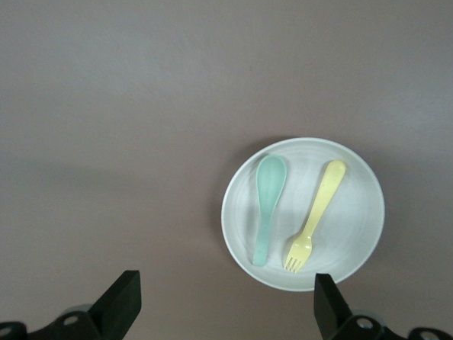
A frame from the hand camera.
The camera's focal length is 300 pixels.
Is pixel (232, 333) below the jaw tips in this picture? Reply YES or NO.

YES.

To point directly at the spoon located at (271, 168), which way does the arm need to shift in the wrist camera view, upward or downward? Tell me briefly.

Up, toward the spoon.

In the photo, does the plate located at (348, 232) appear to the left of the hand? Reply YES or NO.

NO

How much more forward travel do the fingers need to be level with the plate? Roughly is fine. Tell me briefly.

Roughly 220 mm.

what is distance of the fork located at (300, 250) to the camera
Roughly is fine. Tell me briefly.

About 381 mm.

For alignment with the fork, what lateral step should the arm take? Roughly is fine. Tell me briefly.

Best guess: 80 mm right.

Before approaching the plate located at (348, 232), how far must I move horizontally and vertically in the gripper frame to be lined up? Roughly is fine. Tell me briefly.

It's 143 mm right and 28 mm down.

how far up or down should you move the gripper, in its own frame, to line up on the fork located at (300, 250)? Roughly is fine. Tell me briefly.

It's 50 mm down in the gripper's frame.

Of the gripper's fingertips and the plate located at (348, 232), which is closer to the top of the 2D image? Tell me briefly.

The plate located at (348, 232) is nearer the top of the 2D image than the gripper's fingertips.

